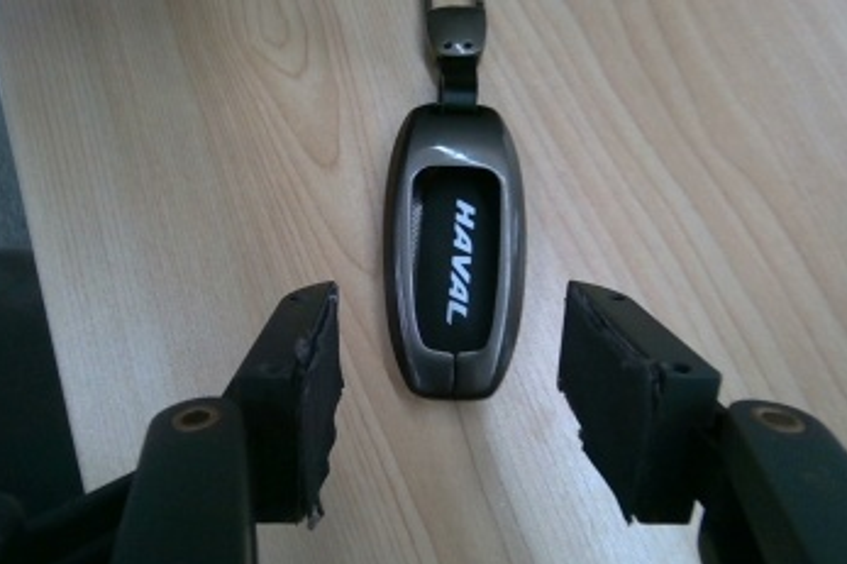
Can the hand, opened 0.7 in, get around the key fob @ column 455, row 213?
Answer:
No.
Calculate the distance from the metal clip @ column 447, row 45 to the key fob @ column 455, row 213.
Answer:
2.4 in.
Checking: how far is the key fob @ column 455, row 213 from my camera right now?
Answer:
6.2 in.
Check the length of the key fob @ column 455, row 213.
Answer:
3.3 in.
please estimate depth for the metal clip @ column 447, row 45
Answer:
6.9 in.
